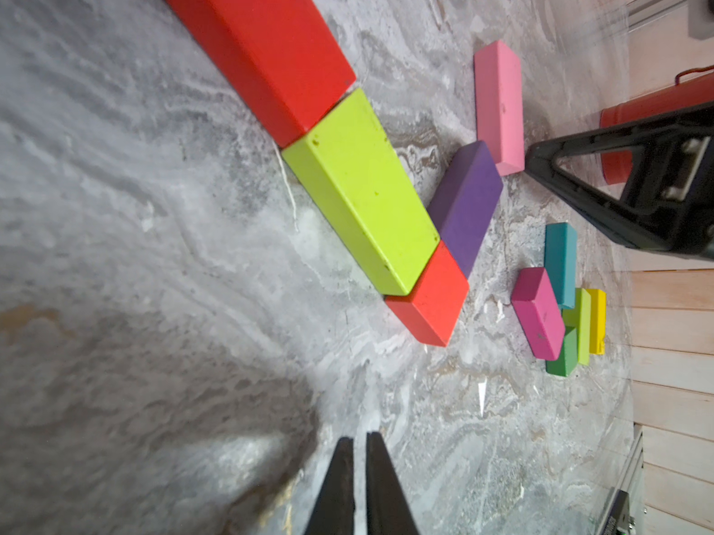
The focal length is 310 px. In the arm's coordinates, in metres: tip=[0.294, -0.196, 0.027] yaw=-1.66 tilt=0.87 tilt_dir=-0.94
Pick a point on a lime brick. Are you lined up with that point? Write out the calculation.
Lime brick: pixel (346, 164)
Spot straight below the gripper: (336, 433)
Offset right in the picture ≈ -0.010 m (as if seen from straight overhead; perspective puts the point's pixel right of the landing spot)
Offset up in the picture ≈ 0.080 m
Picture right, in the arm's axes = (cos(yaw), sin(yaw)) = (cos(-1.66), sin(-1.66)) = (-0.089, -0.996)
Picture up, in the arm's axes = (-sin(yaw), cos(yaw)) = (0.996, -0.089)
Move = offset right × picture right + offset up × picture up = -0.010 × (-0.089, -0.996) + 0.080 × (0.996, -0.089) = (0.081, 0.003) m
Goal = tip + move = (0.294, -0.196) + (0.081, 0.003) = (0.375, -0.193) m
Length of the move = √(0.081² + 0.003²) = 0.081 m
Lined up (within 0.02 m)? 0.081 ≥ 0.02, so no
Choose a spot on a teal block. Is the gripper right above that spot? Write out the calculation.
Teal block: pixel (560, 238)
Spot straight below the gripper: (336, 433)
Offset right in the picture ≈ 0.201 m
Offset up in the picture ≈ 0.083 m
Picture right, in the arm's axes = (cos(yaw), sin(yaw)) = (cos(-1.66), sin(-1.66)) = (-0.089, -0.996)
Picture up, in the arm's axes = (-sin(yaw), cos(yaw)) = (0.996, -0.089)
Move = offset right × picture right + offset up × picture up = 0.201 × (-0.089, -0.996) + 0.083 × (0.996, -0.089) = (0.065, -0.208) m
Goal = tip + move = (0.294, -0.196) + (0.065, -0.208) = (0.359, -0.404) m
Length of the move = √(0.065² + (-0.208)²) = 0.218 m
Lined up (within 0.02 m)? 0.218 ≥ 0.02, so no
